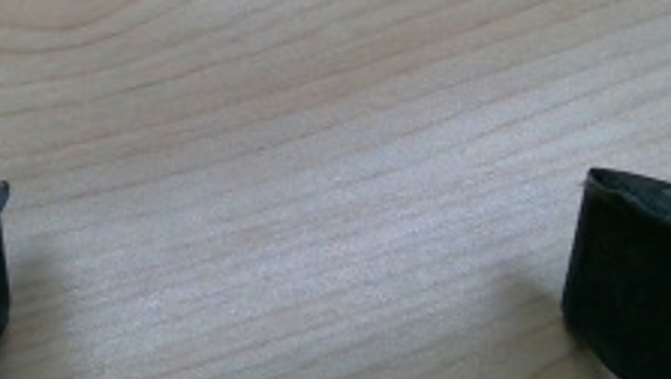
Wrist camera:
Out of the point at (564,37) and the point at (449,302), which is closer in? point at (449,302)
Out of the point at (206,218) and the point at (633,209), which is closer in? point at (633,209)
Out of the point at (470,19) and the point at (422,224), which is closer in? point at (422,224)
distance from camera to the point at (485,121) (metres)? 0.121
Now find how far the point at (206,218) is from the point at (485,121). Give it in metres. 0.052
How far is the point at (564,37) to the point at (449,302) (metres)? 0.059
